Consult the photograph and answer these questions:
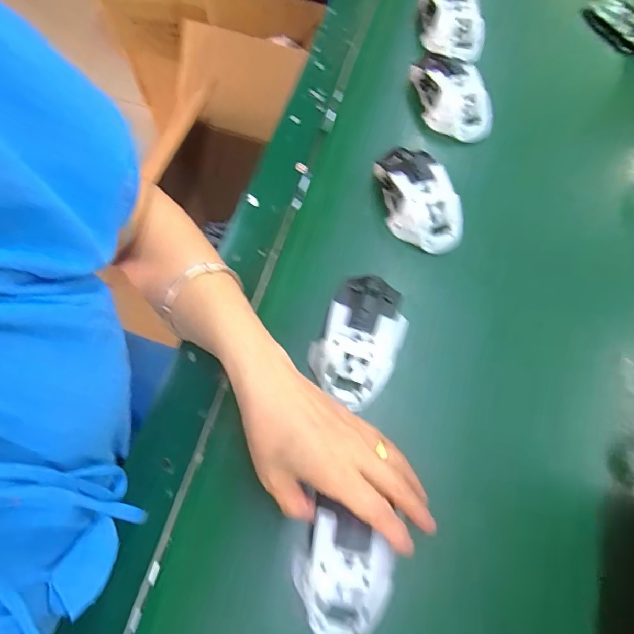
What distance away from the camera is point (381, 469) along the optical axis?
27.6 centimetres

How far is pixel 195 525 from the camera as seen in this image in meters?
0.500

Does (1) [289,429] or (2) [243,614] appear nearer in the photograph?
(1) [289,429]

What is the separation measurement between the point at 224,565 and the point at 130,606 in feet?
0.699

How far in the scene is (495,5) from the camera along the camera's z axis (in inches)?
22.91

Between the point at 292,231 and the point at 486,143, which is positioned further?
the point at 486,143

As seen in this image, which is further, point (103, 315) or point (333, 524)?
point (333, 524)

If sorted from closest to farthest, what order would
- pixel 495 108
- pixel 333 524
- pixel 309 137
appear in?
pixel 333 524
pixel 309 137
pixel 495 108

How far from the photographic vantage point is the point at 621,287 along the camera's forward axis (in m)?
0.486

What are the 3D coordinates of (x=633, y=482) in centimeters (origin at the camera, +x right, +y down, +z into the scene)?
(30.4, 15.9, 39.3)

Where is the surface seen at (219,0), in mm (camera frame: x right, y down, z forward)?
(-269, -868, 1159)

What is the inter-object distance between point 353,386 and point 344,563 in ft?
0.410

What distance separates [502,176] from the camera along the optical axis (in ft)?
2.557

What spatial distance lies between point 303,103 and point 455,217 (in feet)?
0.693

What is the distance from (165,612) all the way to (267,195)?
0.459 meters

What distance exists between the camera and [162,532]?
0.995 ft

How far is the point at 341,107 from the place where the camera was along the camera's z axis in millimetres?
470

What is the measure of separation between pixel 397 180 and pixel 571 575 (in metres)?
0.408

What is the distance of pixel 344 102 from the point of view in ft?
1.549

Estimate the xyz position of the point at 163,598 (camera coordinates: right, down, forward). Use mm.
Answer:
(-170, 311, 457)

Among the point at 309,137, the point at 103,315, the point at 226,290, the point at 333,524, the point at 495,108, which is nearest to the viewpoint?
the point at 103,315

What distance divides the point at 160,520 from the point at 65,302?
0.592 feet

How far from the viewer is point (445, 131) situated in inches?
17.66
